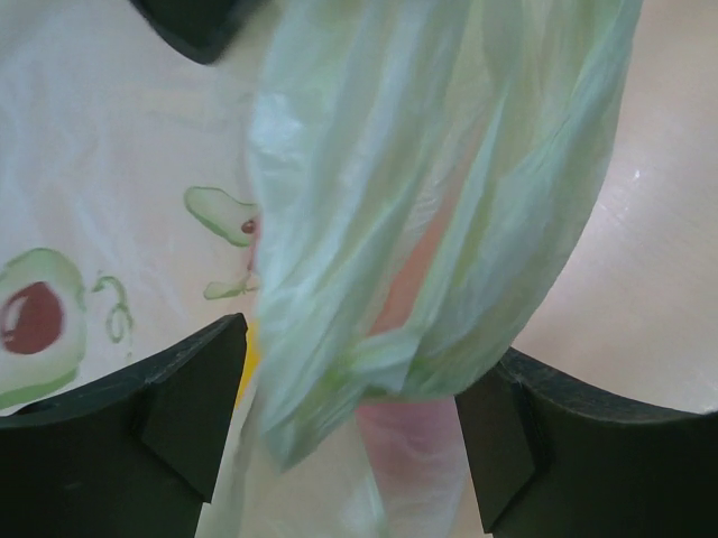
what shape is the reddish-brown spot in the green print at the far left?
roughly round
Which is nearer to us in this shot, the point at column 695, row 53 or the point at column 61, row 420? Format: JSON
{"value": "point at column 61, row 420"}
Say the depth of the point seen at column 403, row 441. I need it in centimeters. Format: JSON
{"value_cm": 27.9}
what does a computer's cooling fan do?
It moves air over hot parts to keep them from overheating.
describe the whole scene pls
A thin, pale green translucent plastic bag hangs between two black gripper fingers, with something pinkish showing through it. Behind it on the left is a white surface printed with green avocado-like drawings, and on the right is a plain pale surface. A bit of yellow shows near the left finger.
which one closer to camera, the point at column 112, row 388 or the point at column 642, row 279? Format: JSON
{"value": "point at column 112, row 388"}
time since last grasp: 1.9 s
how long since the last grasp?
1.9 s
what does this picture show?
A close-up of a pale green, see-through plastic bag between the black fingers of a gripper, over a light surface with a fruit-like print.
